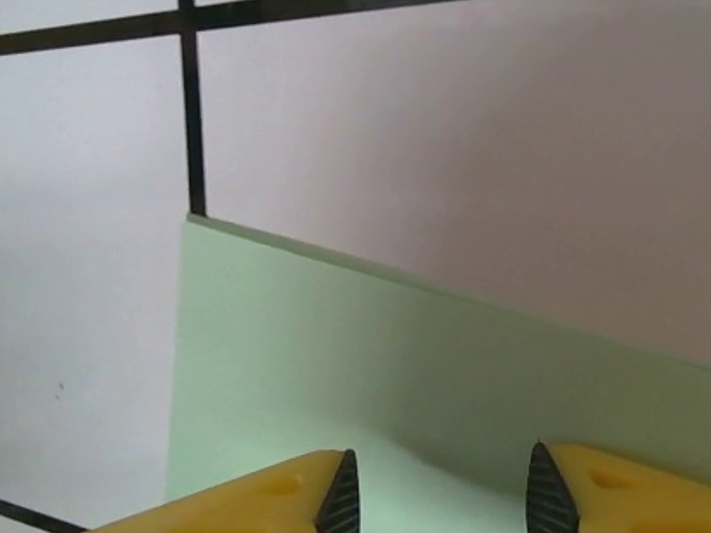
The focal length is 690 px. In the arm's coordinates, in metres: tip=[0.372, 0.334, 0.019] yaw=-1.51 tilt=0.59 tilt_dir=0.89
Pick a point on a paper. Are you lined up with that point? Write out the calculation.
Paper: pixel (448, 379)
Spot straight below the gripper: (467, 463)
Offset right in the picture ≈ -0.003 m
Offset up in the picture ≈ 0.013 m
Picture right, in the arm's axes = (cos(yaw), sin(yaw)) = (cos(-1.51), sin(-1.51)) = (0.061, -0.998)
Picture up, in the arm's axes = (-sin(yaw), cos(yaw)) = (0.998, 0.061)
Move = offset right × picture right + offset up × picture up = -0.003 × (0.061, -0.998) + 0.013 × (0.998, 0.061) = (0.013, 0.004) m
Target = tip + move = (0.372, 0.334) + (0.013, 0.004) = (0.385, 0.338) m
Distance to move = √(0.013² + 0.004²) = 0.014 m
Lined up (within 0.02 m)? 0.014 < 0.02, so yes
